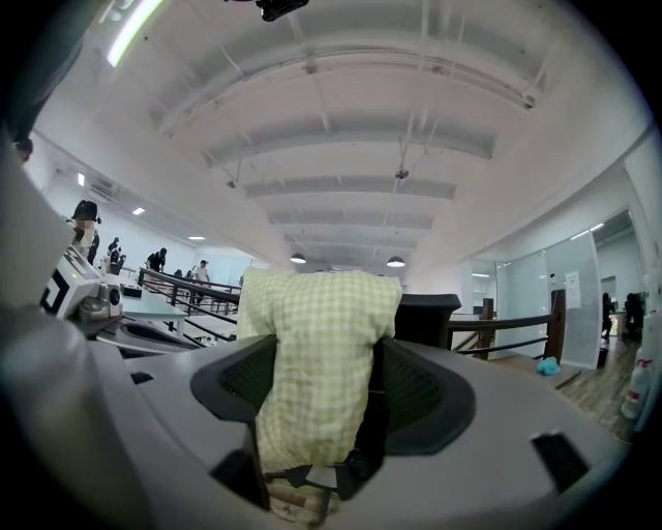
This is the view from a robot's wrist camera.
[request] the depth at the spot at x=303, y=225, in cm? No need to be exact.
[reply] 517 centimetres
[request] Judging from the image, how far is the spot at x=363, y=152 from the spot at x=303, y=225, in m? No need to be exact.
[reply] 3.16 metres
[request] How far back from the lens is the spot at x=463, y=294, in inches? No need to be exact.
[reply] 129 inches
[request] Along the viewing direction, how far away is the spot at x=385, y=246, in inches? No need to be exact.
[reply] 220 inches
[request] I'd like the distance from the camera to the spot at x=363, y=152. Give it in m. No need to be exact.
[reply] 2.53 metres
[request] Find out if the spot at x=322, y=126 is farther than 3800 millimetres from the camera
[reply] no
